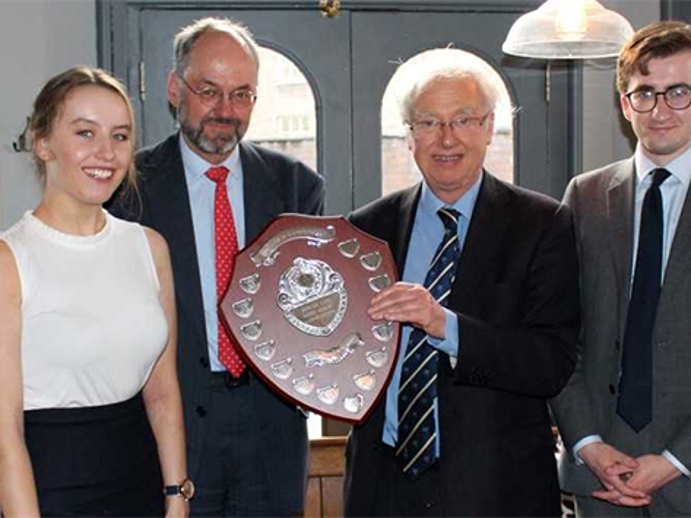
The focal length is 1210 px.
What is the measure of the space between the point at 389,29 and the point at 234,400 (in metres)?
2.51

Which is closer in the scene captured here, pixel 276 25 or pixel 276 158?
pixel 276 158

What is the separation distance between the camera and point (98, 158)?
2358 mm

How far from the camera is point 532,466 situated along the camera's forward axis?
254 cm

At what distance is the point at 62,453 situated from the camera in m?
2.34

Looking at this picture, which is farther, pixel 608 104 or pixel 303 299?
pixel 608 104

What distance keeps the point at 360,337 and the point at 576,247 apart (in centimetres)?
53

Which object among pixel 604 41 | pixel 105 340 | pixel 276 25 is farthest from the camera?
pixel 276 25

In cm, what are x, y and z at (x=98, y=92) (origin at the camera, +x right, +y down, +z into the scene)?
(-48, -32, 237)

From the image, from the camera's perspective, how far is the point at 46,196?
2.41 metres

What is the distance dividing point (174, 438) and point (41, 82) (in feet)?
7.75

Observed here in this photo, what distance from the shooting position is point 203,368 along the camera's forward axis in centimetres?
273

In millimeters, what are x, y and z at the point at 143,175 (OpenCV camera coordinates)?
(-471, -195, 2845)

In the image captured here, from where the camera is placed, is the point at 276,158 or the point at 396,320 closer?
the point at 396,320

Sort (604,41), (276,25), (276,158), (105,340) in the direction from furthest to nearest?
(276,25), (604,41), (276,158), (105,340)

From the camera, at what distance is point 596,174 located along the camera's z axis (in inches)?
110

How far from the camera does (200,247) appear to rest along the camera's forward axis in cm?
279

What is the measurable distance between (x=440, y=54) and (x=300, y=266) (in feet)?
1.86

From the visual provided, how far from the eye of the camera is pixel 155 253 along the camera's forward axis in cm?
251

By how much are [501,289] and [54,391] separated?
0.92 metres

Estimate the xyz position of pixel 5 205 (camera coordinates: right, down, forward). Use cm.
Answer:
(-125, -20, 448)

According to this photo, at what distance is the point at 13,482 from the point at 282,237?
719 millimetres

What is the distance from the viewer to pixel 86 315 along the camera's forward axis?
2.32 metres
